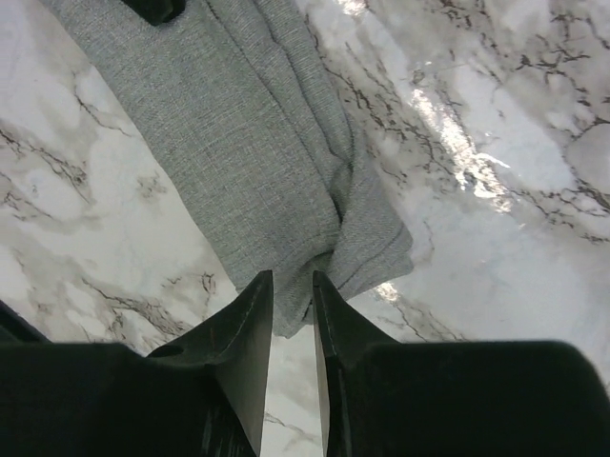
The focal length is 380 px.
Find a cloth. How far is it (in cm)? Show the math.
Location: (227, 94)
Edges: (168, 175), (323, 69)
Span in pixels = √((323 − 168)² + (175 − 69)²) = 188 px
Actual span ≈ 8.4 cm
Distance = focal length × actual span ÷ span in pixels = 380 × 8.4 ÷ 188 = 17.0 cm
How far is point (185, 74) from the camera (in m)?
0.158
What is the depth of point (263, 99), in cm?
15.7
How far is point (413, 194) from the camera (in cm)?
18.0
